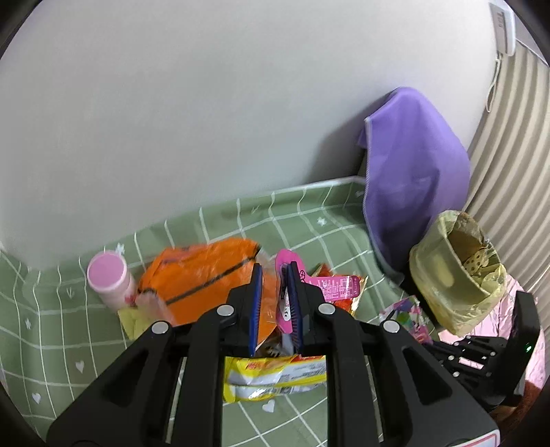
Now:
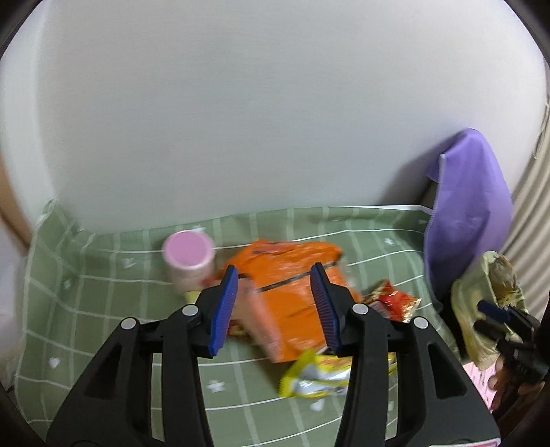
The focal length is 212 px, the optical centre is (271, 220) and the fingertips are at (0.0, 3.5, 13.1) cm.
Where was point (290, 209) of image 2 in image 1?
[200, 209]
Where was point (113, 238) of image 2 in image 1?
[56, 271]
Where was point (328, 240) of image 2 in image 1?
[247, 233]
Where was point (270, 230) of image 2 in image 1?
[186, 235]
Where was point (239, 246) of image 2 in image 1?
[154, 258]
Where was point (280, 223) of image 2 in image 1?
[194, 226]
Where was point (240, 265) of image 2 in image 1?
[150, 278]
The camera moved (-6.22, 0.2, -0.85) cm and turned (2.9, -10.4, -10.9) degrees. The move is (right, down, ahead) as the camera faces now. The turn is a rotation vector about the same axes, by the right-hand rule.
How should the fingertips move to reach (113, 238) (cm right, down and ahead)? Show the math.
Same point in image 1: (56, 271)
Lens distortion: too large to triangulate
Depth ≈ 23.4 cm
Right of the camera ≈ -22.1 cm
Down from the camera ≈ 2.5 cm
From the fingertips = (right, down, depth) − fingertips = (-22.1, 2.5, 23.4) − (0.0, 3.5, 13.1) = (-22.1, -1.0, 10.3) cm
Is that point where the fingertips would close? no
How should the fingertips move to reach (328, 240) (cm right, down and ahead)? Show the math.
Same point in image 1: (247, 233)
Lens distortion: small
Without the rotation = (247, 233) rotated by (-2.9, 10.4, 10.9) degrees = (282, 243)
Disparity in x = 282 − 328 = -46 px
Pixels from centre = 282 − 271 = 11 px
Depth = (focal length × move right − pixels from centre × move ahead) / disparity = (212 × (-6.22) − 11 × (-0.85)) / (-46) = (-1318.64 − (-9.35)) / (-46) = -1309.29 / (-46) = 28.5 cm
Right of the camera ≈ 7.9 cm
Down from the camera ≈ 2.7 cm
From the fingertips = (right, down, depth) − fingertips = (7.9, 2.7, 28.5) − (0.0, 3.5, 13.1) = (7.9, -0.8, 15.4) cm
Is that point where the fingertips would close? no
